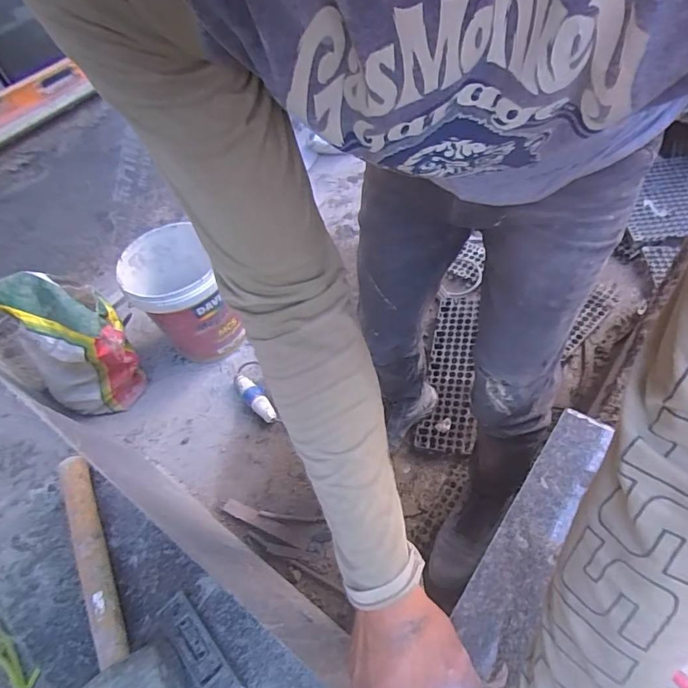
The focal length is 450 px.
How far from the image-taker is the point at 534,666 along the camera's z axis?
10.85 inches

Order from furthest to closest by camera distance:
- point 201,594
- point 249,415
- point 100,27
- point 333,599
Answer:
point 249,415
point 333,599
point 201,594
point 100,27

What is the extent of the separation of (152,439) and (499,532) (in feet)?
3.790

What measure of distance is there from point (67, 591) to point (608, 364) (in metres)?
1.346

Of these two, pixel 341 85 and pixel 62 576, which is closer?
pixel 341 85

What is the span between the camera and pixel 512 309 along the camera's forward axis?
0.576 metres

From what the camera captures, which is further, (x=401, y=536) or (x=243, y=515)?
(x=243, y=515)

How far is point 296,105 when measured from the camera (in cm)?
25.6

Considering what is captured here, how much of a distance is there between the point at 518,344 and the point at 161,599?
0.529 meters

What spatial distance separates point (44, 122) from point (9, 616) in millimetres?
1498

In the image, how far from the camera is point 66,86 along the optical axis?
5.017 feet

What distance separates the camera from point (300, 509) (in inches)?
44.60

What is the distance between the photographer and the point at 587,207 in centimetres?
49.4

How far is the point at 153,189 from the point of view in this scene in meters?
1.807

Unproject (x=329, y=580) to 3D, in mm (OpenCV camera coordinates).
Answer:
(-33, 565, 1015)

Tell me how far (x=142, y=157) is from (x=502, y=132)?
5.799ft

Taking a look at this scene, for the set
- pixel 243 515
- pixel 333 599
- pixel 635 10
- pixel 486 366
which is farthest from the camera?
pixel 243 515

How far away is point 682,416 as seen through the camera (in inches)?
8.98

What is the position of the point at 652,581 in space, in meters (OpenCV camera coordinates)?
(0.170, 0.131, 0.227)

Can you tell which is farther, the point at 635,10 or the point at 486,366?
the point at 486,366

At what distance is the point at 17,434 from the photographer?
26.24 inches

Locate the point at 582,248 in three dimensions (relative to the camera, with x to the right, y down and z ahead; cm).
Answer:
(27.3, -10.7, 50.9)

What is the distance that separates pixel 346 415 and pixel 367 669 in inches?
7.67
